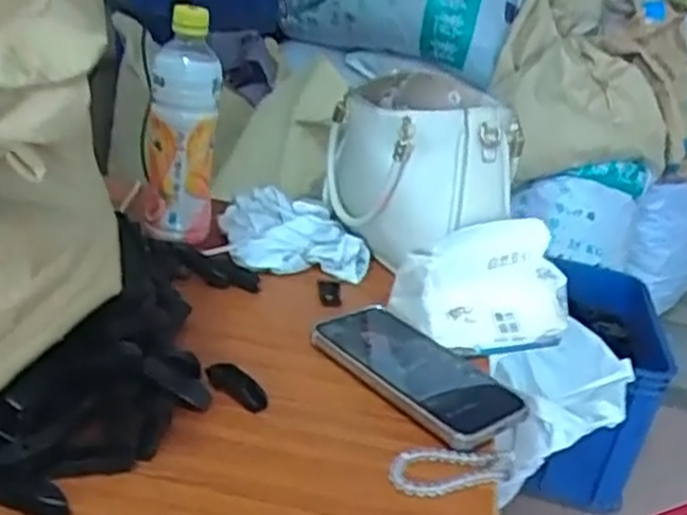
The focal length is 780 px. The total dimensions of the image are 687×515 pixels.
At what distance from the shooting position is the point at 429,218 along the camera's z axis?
0.738m

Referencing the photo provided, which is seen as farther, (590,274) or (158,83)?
(590,274)

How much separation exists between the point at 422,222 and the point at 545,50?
3.284 feet

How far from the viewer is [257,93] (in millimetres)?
1747

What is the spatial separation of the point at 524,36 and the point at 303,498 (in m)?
1.321

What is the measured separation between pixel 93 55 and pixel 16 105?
0.035 meters

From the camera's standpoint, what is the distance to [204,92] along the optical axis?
695 millimetres

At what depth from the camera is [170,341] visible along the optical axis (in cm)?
59.1

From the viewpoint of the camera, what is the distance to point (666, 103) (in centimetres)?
163.3

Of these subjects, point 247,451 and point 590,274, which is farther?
point 590,274

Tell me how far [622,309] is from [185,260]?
1048 mm

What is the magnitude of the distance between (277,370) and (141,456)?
0.461 ft

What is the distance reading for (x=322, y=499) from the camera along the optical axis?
47.4 centimetres

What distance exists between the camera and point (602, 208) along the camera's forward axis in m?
1.589

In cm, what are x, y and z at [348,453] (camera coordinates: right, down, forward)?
(0.3, 12.9, 51.4)

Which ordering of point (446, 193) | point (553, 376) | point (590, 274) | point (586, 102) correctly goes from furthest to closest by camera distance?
point (586, 102), point (590, 274), point (553, 376), point (446, 193)

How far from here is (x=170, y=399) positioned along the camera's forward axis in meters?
0.527

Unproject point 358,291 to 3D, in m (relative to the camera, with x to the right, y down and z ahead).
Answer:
(0.014, 0.031, 0.713)

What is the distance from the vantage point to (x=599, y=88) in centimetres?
166.4

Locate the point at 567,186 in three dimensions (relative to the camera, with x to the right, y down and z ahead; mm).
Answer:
(450, -143, 1571)

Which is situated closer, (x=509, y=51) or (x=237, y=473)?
(x=237, y=473)

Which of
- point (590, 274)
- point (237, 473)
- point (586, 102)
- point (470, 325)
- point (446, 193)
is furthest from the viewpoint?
point (586, 102)

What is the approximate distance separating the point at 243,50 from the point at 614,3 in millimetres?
797
